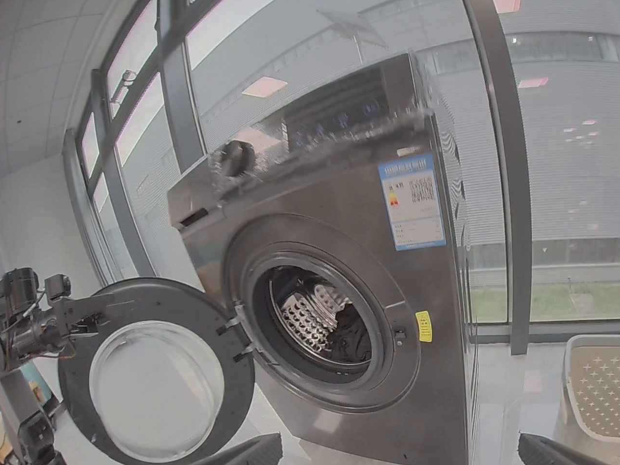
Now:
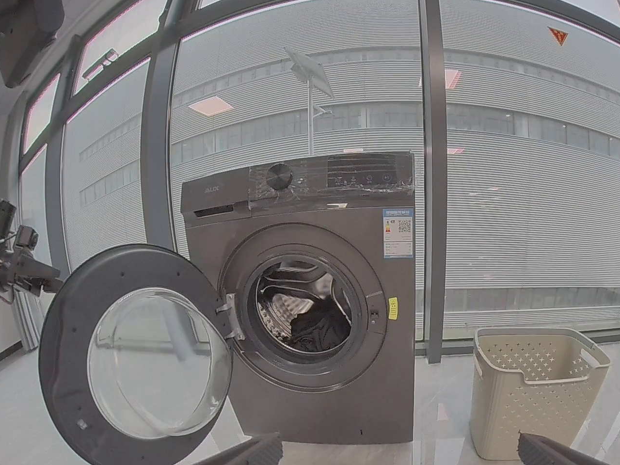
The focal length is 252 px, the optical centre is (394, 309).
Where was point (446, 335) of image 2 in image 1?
[535, 314]
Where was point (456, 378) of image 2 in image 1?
[545, 378]
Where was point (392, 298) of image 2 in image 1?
[420, 313]
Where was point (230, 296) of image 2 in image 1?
[239, 307]
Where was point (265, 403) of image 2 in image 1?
[302, 413]
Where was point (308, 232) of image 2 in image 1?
[288, 224]
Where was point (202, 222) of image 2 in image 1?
[190, 232]
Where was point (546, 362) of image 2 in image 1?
out of view
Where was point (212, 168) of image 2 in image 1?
hidden
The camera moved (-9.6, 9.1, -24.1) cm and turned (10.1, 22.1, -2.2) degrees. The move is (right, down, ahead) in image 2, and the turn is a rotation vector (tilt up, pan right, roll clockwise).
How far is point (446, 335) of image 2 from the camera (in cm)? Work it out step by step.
In image 1: (535, 314)
Lens distortion: too large to triangulate
Estimated depth ≈ 133.3 cm
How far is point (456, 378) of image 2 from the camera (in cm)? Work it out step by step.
In image 1: (545, 378)
Lens distortion: too large to triangulate
Estimated depth ≈ 110.6 cm
